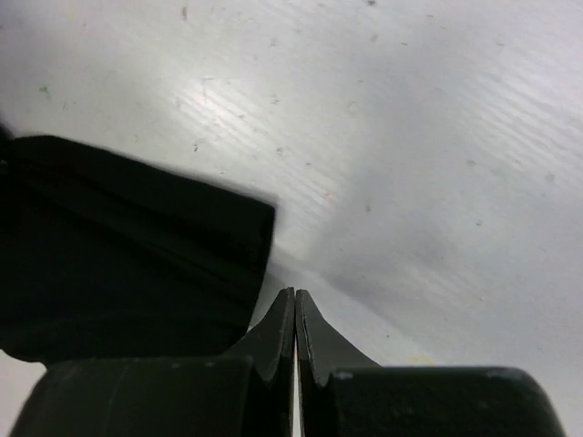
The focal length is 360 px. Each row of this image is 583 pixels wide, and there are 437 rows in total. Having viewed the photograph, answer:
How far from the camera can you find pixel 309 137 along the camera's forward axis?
14.4cm

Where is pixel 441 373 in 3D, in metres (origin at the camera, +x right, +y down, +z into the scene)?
(0.013, 0.014, 0.033)

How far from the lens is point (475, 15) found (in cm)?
11.3

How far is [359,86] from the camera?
0.431ft

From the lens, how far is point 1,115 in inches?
7.40

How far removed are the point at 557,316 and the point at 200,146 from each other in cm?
16.4

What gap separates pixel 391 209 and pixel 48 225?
0.19 meters

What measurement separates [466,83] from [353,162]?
48mm

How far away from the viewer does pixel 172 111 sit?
15.8cm

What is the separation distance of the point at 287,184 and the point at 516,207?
0.291 ft

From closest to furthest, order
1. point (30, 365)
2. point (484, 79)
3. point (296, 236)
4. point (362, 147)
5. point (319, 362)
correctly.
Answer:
point (319, 362)
point (484, 79)
point (362, 147)
point (296, 236)
point (30, 365)

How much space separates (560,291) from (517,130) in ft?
0.21

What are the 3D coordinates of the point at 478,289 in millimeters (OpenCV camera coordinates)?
(74, 27, 146)

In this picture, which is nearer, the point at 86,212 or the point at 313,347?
the point at 313,347

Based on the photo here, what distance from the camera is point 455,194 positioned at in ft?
0.44

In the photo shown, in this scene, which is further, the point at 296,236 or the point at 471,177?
the point at 296,236

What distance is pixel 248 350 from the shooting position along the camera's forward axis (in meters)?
0.08

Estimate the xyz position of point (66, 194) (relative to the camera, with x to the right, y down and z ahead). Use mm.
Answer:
(-124, -16, 190)

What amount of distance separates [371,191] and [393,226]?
0.02 metres

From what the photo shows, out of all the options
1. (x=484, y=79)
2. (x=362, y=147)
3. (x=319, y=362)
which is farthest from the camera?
(x=362, y=147)

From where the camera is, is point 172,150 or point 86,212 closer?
point 172,150

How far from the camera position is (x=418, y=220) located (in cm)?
14.3

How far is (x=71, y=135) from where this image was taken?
179 millimetres
